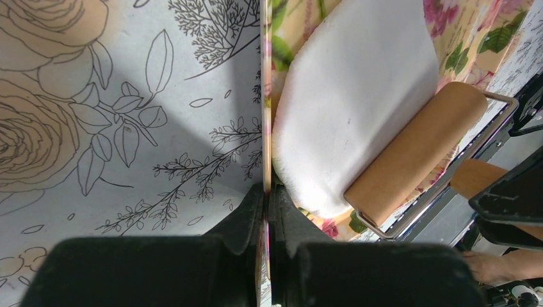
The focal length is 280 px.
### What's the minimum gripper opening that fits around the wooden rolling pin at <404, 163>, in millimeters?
31 mm

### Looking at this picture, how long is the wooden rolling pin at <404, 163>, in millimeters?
108 mm

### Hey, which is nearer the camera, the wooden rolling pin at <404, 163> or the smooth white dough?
the smooth white dough

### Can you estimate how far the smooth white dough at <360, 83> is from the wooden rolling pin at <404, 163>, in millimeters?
68 mm

